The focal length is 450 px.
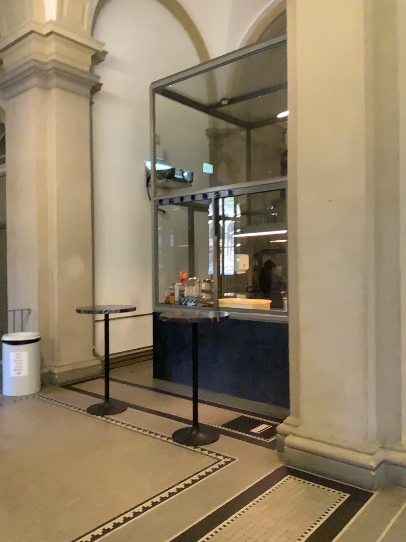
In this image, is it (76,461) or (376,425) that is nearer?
(376,425)

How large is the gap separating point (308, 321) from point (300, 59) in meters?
2.06

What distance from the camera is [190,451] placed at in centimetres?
377

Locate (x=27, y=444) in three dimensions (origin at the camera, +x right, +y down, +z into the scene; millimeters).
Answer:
(-1519, 1560, 3918)

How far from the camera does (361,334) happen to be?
3279 millimetres

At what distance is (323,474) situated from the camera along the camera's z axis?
3316mm

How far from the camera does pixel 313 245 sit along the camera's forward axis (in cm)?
348

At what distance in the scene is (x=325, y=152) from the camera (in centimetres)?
341

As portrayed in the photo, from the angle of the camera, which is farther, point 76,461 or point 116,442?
point 116,442

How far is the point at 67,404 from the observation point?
16.4 feet

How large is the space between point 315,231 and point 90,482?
8.14 feet

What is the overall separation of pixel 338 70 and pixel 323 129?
432 mm

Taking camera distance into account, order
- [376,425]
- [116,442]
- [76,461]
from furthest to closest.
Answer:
[116,442], [76,461], [376,425]

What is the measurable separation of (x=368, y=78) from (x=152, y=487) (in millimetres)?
3302

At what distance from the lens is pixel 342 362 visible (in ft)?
11.0

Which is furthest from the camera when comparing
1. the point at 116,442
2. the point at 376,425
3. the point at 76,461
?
the point at 116,442

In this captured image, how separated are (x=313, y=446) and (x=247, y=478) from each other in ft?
1.81

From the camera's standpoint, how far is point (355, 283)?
328 cm

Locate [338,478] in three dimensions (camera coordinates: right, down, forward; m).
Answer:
(0.98, 1.53, 3.24)

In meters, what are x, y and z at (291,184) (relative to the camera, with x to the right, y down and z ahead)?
(0.73, -0.66, 3.66)

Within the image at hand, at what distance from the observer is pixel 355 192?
327 cm

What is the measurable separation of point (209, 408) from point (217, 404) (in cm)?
17
